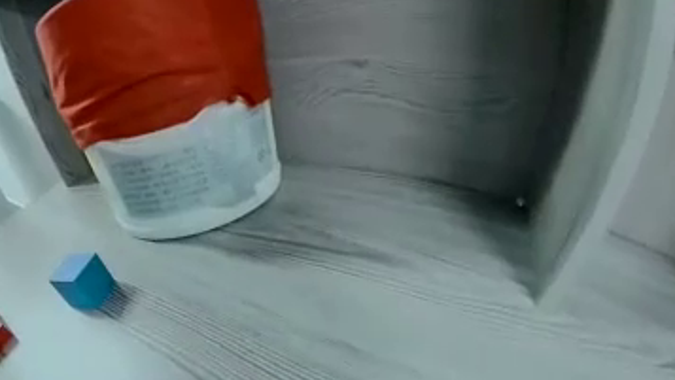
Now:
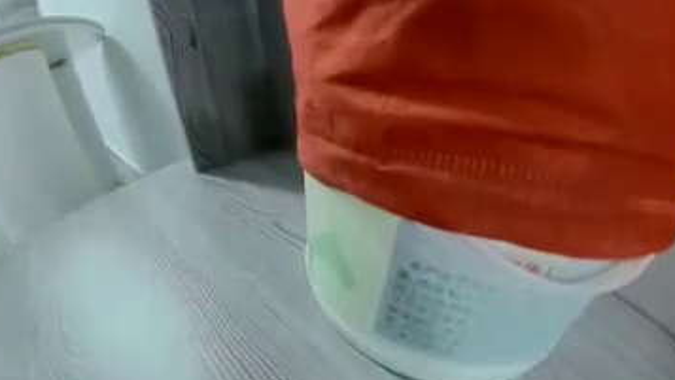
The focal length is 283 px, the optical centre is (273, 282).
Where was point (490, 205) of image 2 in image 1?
[103, 126]
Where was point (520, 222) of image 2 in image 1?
[115, 127]
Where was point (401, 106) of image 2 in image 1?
[74, 108]
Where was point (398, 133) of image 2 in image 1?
[77, 117]
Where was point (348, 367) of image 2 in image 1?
[130, 245]
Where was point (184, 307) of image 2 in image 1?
[50, 252]
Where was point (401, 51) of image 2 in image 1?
[68, 91]
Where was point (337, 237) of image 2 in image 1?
[97, 172]
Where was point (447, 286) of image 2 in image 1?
[125, 169]
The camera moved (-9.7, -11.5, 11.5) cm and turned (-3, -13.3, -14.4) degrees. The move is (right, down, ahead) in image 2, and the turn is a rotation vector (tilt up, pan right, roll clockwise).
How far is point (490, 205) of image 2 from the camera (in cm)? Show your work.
Match in image 1: (103, 126)
Lens distortion: too large to triangulate
Estimated depth ≈ 5.8 cm
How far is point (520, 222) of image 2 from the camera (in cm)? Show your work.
Match in image 1: (115, 127)
Lens distortion: too large to triangulate
Estimated depth ≈ 5.6 cm
